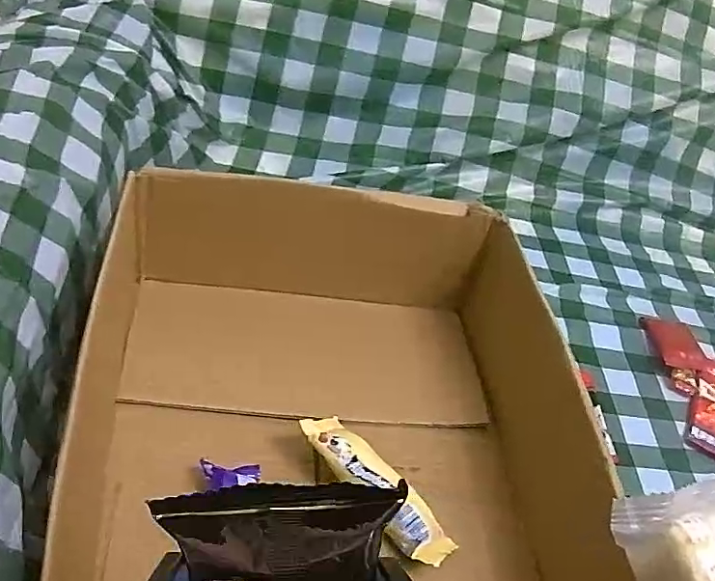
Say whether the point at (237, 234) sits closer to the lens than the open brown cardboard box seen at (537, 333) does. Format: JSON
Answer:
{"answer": false}
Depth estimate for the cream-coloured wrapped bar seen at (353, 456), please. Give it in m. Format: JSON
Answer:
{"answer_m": 0.424}
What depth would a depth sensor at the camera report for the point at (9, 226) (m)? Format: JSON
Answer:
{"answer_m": 0.393}
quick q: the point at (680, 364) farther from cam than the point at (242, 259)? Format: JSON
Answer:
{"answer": true}
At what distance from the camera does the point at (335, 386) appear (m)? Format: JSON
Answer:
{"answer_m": 0.504}
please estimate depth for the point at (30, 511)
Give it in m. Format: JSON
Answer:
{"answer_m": 0.337}
